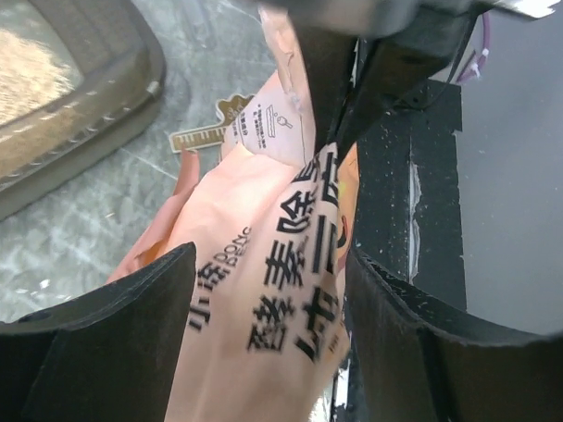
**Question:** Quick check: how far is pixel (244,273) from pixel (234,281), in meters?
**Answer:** Roughly 0.006 meters.

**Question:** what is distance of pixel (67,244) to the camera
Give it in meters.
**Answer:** It's roughly 0.322 meters from the lens.

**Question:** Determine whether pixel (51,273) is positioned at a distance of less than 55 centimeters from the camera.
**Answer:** yes

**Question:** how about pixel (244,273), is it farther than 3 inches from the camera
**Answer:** yes

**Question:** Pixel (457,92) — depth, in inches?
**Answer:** Looks like 16.7 inches.

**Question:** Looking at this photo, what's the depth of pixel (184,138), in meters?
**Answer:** Close to 0.367 meters.

